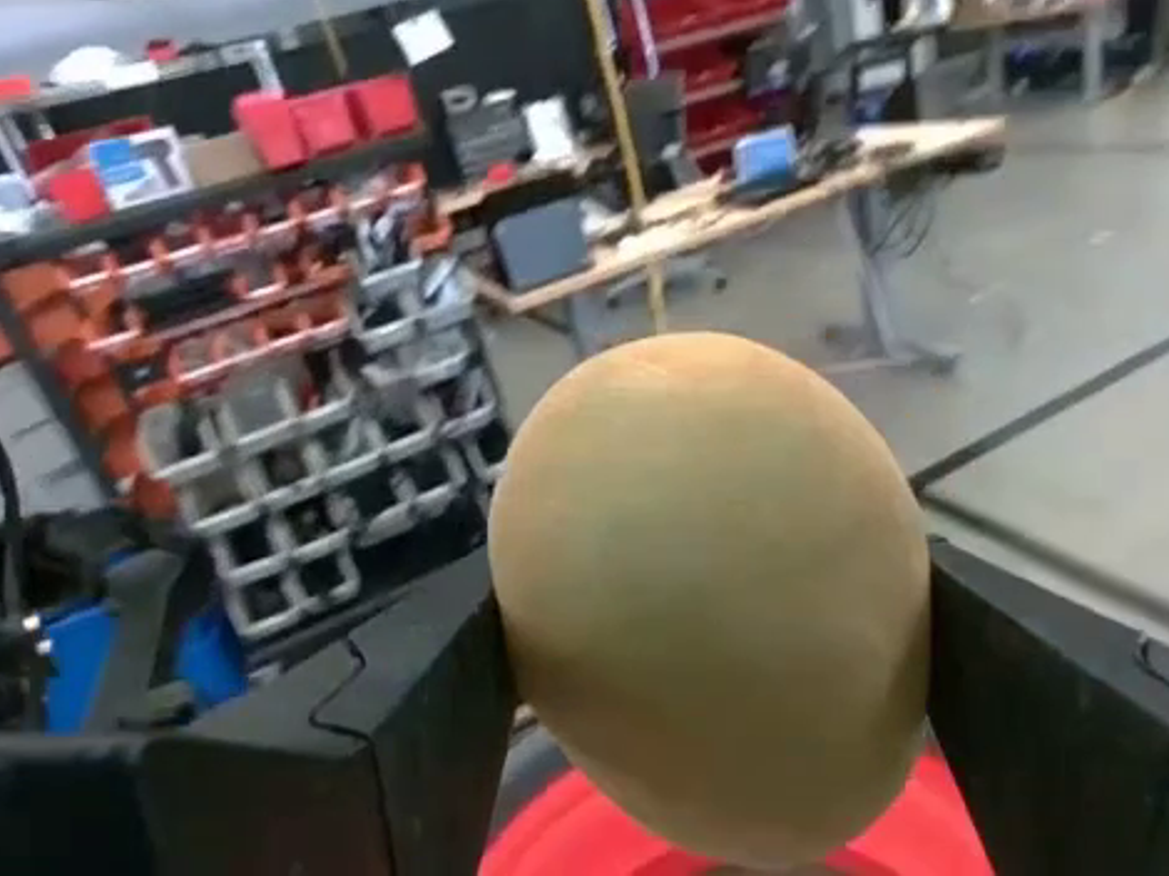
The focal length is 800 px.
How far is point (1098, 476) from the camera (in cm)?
210.3
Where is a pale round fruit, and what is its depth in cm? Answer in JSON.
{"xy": [707, 538], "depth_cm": 8.1}
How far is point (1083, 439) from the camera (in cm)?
227.0
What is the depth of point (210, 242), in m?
1.924
